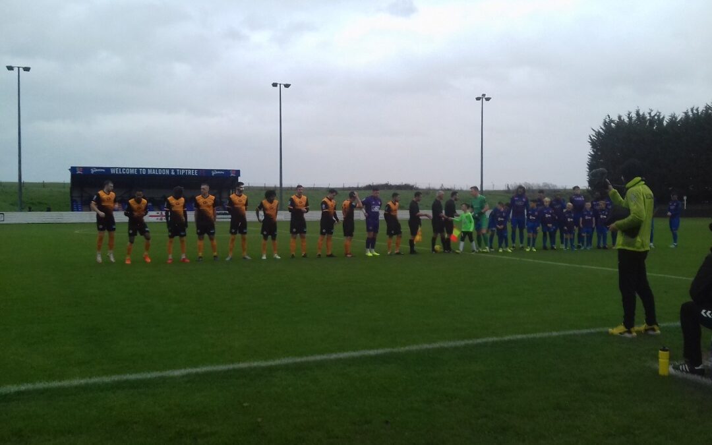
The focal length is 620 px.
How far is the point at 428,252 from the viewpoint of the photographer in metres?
18.4

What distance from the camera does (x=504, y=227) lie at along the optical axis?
759 inches

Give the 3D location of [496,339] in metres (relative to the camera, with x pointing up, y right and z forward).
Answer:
(-1.24, 1.49, 6.61)

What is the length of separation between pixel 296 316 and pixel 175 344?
6.32 feet

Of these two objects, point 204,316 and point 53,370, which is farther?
point 204,316

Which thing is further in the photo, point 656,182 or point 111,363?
point 656,182

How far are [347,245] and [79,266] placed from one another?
6.76m

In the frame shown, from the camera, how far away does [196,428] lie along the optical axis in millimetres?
4109

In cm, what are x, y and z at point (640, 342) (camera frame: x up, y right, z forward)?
(-125, 296, 650)

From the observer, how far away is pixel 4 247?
19328 millimetres

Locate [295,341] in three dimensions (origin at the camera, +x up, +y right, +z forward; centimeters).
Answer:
(-124, -64, 654)

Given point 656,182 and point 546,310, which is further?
point 656,182

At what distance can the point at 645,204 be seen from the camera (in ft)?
22.1

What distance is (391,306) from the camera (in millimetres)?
8719

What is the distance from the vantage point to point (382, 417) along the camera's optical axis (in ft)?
14.2

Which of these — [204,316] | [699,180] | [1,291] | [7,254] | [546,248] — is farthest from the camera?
[699,180]

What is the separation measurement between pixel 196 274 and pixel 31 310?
4.35 metres

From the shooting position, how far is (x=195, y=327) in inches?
287

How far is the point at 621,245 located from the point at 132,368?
5.12 m

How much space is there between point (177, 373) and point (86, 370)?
82cm

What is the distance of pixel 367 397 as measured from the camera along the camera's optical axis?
15.5 feet

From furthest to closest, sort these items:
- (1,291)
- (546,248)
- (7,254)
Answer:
(546,248), (7,254), (1,291)

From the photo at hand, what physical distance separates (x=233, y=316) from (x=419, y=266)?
22.8 feet
